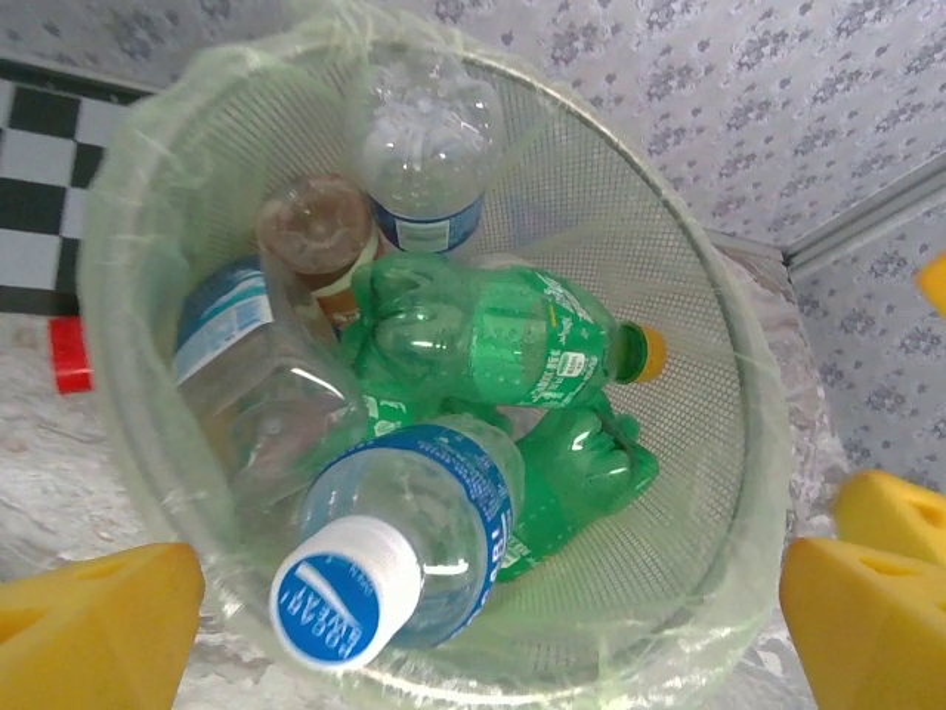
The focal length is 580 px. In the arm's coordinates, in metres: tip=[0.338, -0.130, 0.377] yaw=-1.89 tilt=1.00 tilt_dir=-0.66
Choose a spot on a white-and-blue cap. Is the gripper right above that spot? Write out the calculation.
White-and-blue cap: pixel (395, 536)
Spot straight below the gripper: (395, 595)
Gap right in the image ≈ 0.003 m
Gap up in the image ≈ 0.015 m
Image right, in the arm's axes = (cos(yaw), sin(yaw)) = (cos(-1.89), sin(-1.89)) = (-0.314, -0.949)
Image up, in the arm's axes = (-sin(yaw), cos(yaw)) = (0.949, -0.314)
Move = gap right * image right + gap up * image up = 0.003 * (-0.314, -0.949) + 0.015 * (0.949, -0.314) = (0.013, -0.008) m
Goal = tip + move = (0.338, -0.130) + (0.013, -0.008) = (0.351, -0.138) m
Length of the move = sqrt(0.013^2 + (-0.008)^2) = 0.015 m
Lined up (within 0.02 m)? 0.015 < 0.02, so yes
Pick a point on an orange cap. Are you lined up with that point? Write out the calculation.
Orange cap: pixel (654, 354)
Spot straight below the gripper: (395, 595)
Gap right in the image ≈ 0.149 m
Gap up in the image ≈ 0.123 m
Image right, in the arm's axes = (cos(yaw), sin(yaw)) = (cos(-1.89), sin(-1.89)) = (-0.314, -0.949)
Image up, in the arm's axes = (-sin(yaw), cos(yaw)) = (0.949, -0.314)
Move = gap right * image right + gap up * image up = 0.149 * (-0.314, -0.949) + 0.123 * (0.949, -0.314) = (0.070, -0.180) m
Goal = tip + move = (0.338, -0.130) + (0.070, -0.180) = (0.408, -0.310) m
Length of the move = sqrt(0.070^2 + (-0.180)^2) = 0.193 m
Lined up (within 0.02 m)? 0.193 >= 0.02, so no
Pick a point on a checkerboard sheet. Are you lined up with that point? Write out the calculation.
Checkerboard sheet: pixel (45, 193)
Spot straight below the gripper: (395, 595)
Gap right in the image ≈ -0.177 m
Gap up in the image ≈ 0.263 m
Image right, in the arm's axes = (cos(yaw), sin(yaw)) = (cos(-1.89), sin(-1.89)) = (-0.314, -0.949)
Image up, in the arm's axes = (-sin(yaw), cos(yaw)) = (0.949, -0.314)
Move = gap right * image right + gap up * image up = -0.177 * (-0.314, -0.949) + 0.263 * (0.949, -0.314) = (0.305, 0.085) m
Goal = tip + move = (0.338, -0.130) + (0.305, 0.085) = (0.643, -0.045) m
Length of the move = sqrt(0.305^2 + 0.085^2) = 0.317 m
Lined up (within 0.02 m)? 0.317 >= 0.02, so no
